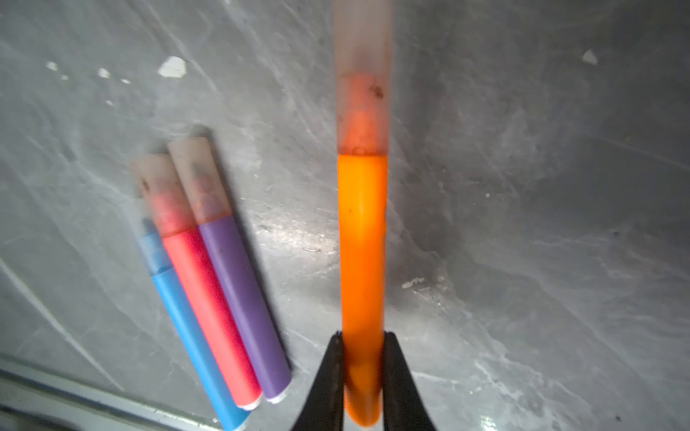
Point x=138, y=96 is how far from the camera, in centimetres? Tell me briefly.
I'd estimate 11.5 centimeters.

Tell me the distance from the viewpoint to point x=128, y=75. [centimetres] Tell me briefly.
Roughly 11.3 centimeters.

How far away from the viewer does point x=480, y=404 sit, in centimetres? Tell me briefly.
It's 13.2 centimeters away.

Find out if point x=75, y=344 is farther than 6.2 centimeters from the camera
yes

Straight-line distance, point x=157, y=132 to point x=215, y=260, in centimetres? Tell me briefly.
About 6.6 centimeters.

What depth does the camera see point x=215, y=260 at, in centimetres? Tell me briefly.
11.4 centimeters, roughly.

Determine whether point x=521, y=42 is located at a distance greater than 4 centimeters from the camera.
yes

